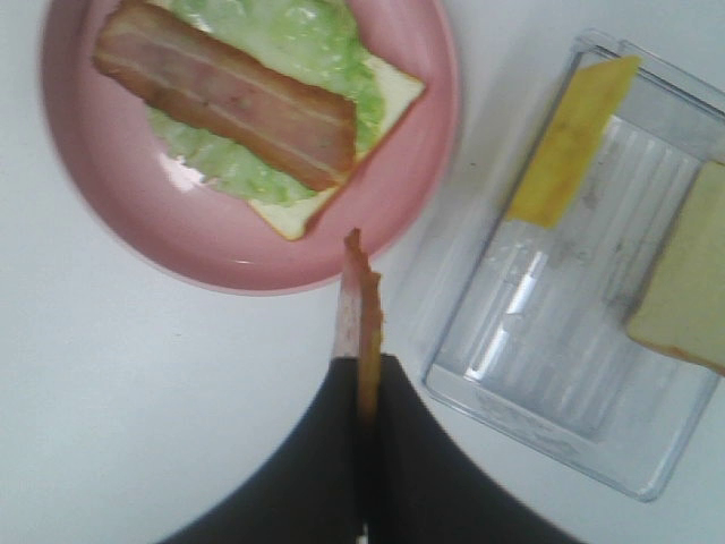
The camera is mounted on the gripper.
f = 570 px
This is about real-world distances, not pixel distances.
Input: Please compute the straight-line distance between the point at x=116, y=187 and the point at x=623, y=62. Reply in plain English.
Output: The 3D distance between the point at x=116, y=187 and the point at x=623, y=62 comes to 24.7 cm.
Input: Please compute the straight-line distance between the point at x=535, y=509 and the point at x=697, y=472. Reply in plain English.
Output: The 3D distance between the point at x=535, y=509 and the point at x=697, y=472 comes to 9.9 cm.
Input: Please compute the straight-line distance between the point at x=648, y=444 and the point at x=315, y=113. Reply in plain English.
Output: The 3D distance between the point at x=648, y=444 and the point at x=315, y=113 comes to 26.8 cm.
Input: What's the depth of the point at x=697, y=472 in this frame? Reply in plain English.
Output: The camera is separated from the point at x=697, y=472 by 33.8 cm.
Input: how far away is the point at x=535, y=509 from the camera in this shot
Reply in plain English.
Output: The point at x=535, y=509 lies at roughly 33.5 cm from the camera.
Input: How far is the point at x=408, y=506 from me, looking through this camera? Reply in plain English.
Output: Measured from the camera, the point at x=408, y=506 is 6.8 cm away.
